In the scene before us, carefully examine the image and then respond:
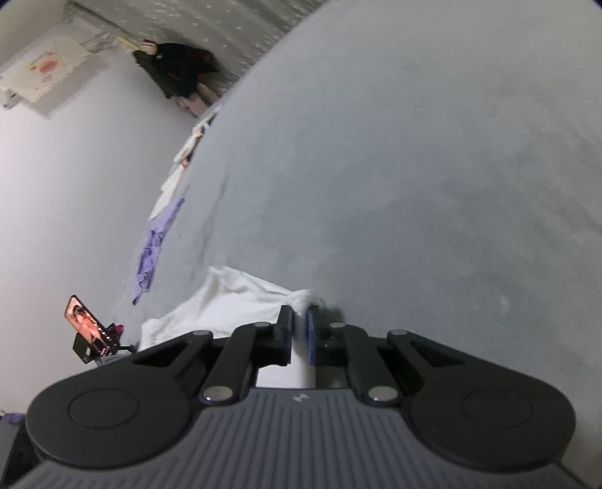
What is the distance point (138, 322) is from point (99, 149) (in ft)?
6.035

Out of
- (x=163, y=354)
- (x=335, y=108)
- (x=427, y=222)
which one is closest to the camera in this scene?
(x=163, y=354)

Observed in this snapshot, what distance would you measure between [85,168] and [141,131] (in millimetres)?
604

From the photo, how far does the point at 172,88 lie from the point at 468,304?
270.8cm

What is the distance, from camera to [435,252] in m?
0.139

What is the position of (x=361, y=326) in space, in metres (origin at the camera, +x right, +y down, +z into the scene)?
(0.034, 0.046, 0.153)

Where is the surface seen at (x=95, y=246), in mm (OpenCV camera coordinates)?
(-1415, 8, 1535)

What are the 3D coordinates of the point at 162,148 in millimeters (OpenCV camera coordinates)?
(-1186, -826, 2060)

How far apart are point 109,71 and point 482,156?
2938mm

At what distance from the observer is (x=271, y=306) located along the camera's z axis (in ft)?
0.707

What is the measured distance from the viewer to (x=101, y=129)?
1685mm

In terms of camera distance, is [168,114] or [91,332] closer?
[91,332]

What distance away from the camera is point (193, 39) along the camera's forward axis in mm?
1913

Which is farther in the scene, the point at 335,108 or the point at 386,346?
the point at 335,108

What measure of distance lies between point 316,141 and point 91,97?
2.524 metres

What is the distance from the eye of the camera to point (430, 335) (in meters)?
0.120

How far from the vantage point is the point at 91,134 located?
1.621m

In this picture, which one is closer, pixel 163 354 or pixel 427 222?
pixel 163 354

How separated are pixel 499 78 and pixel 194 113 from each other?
272.7 centimetres

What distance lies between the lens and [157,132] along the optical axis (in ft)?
6.759

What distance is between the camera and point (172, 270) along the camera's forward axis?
513 mm

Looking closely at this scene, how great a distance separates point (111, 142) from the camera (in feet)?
5.716

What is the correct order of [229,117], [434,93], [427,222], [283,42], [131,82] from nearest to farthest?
[427,222] → [434,93] → [229,117] → [283,42] → [131,82]
